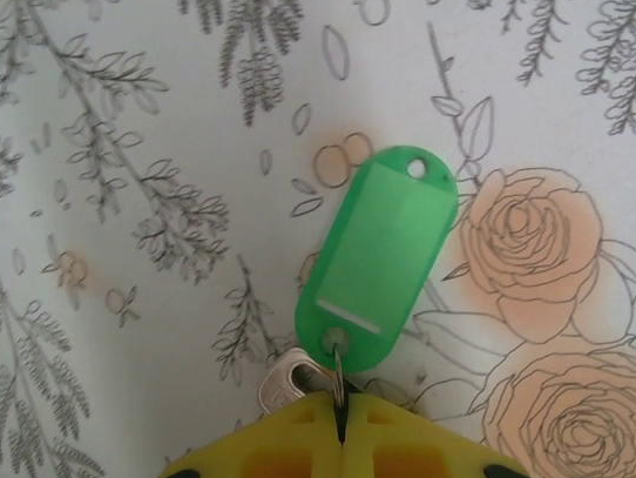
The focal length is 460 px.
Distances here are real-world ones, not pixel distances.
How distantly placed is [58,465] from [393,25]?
14.1cm

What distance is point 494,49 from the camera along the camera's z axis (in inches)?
3.41

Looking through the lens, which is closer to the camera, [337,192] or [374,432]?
[374,432]

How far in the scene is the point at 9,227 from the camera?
0.400 ft

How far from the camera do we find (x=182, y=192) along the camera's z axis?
0.107m

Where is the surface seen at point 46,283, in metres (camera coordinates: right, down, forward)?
(-0.071, 0.012, 0.121)

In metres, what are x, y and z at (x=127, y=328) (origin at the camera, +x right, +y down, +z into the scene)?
(-0.048, 0.022, 0.115)

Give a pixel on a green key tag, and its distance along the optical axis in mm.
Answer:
[379, 255], 93 mm

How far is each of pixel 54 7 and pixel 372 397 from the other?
116 millimetres

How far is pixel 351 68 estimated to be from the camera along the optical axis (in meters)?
0.094

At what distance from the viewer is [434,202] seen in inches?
3.51

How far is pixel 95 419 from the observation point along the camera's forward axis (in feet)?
0.396

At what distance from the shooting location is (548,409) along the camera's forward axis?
0.090 metres

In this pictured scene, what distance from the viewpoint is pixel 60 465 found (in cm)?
12.6

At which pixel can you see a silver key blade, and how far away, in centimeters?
(289, 381), 10.3 centimeters

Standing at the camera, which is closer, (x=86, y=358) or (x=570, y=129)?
(x=570, y=129)

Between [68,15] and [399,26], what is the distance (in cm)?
7.9

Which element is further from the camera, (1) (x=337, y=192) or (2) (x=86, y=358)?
(2) (x=86, y=358)

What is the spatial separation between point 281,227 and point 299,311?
1.9 cm
